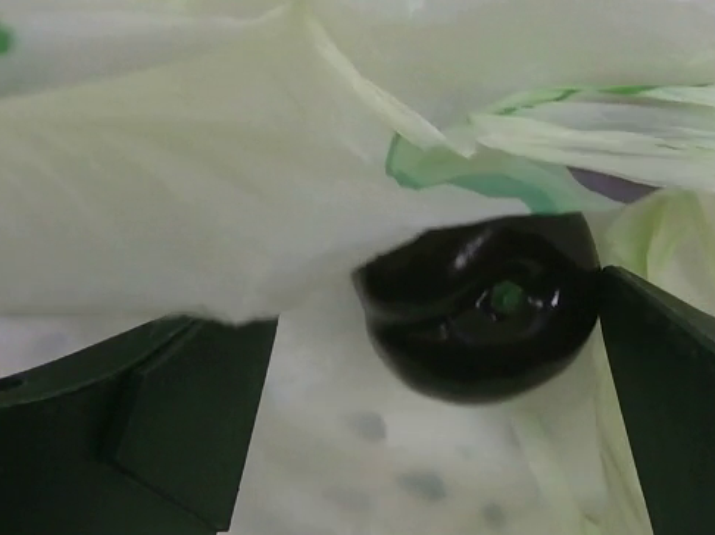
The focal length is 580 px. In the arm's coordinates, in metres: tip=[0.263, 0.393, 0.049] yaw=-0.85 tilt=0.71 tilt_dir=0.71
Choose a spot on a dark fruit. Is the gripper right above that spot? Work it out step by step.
Dark fruit: at (475, 299)
Where the gripper would land: (437, 281)
Error right in the image ≈ 0.009 m
Error up in the image ≈ 0.000 m
Image right, in the arm's axes = (cos(yaw), sin(yaw)) = (cos(-0.85), sin(-0.85)) = (0.660, -0.751)
Image up, in the arm's axes = (-sin(yaw), cos(yaw)) = (0.751, 0.660)
Move = error right × image right + error up × image up = 0.009 × (0.660, -0.751) + 0.000 × (0.751, 0.660) = (0.006, -0.007) m
New position = tip + move = (0.263, 0.393) + (0.006, -0.007) = (0.269, 0.386) m
Distance to move = √(0.006² + (-0.007)²) = 0.009 m
Lined up (within 0.02 m)? 0.009 < 0.02, so yes
